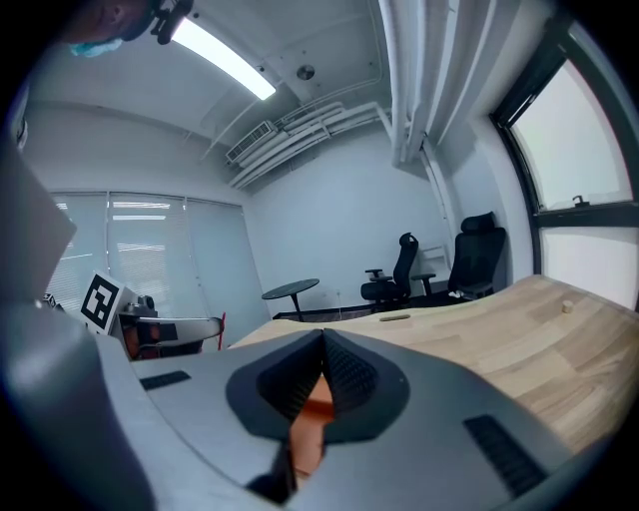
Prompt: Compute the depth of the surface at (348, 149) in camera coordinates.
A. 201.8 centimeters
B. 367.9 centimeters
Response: A

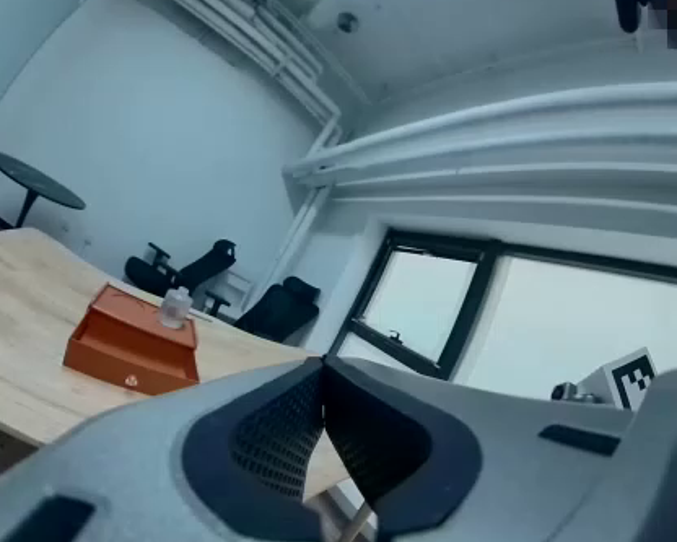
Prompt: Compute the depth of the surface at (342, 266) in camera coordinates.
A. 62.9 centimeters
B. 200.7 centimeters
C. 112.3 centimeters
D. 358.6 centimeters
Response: B

